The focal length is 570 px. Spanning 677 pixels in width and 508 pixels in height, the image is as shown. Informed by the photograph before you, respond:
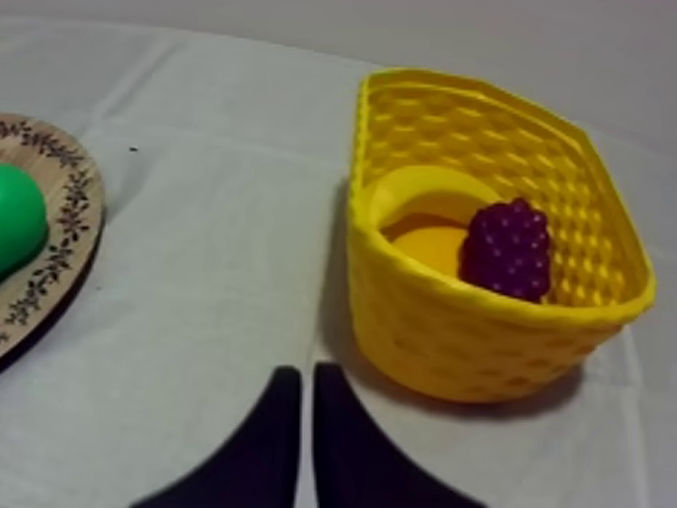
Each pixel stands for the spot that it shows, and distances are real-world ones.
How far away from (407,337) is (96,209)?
0.23 metres

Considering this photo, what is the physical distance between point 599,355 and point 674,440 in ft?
0.28

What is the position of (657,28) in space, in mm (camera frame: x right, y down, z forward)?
(377, -266, 549)

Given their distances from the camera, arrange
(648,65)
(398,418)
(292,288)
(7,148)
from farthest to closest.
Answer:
(648,65) > (7,148) > (292,288) > (398,418)

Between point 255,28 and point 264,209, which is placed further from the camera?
point 255,28

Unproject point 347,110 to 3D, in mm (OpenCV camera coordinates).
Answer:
(9, -137, 528)

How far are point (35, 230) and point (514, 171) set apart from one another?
1.144 feet

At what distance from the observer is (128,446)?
0.860ft

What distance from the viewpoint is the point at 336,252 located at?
0.39 meters

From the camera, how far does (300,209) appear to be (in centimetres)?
41.5

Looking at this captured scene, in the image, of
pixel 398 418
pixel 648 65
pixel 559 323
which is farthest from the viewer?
pixel 648 65

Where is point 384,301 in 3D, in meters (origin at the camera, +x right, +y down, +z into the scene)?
(0.022, 0.023, 0.266)

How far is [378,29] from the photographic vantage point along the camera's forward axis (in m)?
0.60

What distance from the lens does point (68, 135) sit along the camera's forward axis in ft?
1.36

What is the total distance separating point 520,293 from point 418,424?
10.6 centimetres

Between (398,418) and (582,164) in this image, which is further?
(582,164)

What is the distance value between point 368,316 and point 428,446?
82mm

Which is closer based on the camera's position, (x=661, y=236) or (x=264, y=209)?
(x=264, y=209)

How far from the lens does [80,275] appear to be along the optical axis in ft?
1.09

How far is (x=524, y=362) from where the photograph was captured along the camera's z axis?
0.879 ft

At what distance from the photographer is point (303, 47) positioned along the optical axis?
2.030 feet

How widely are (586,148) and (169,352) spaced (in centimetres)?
31.6

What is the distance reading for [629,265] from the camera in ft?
0.99
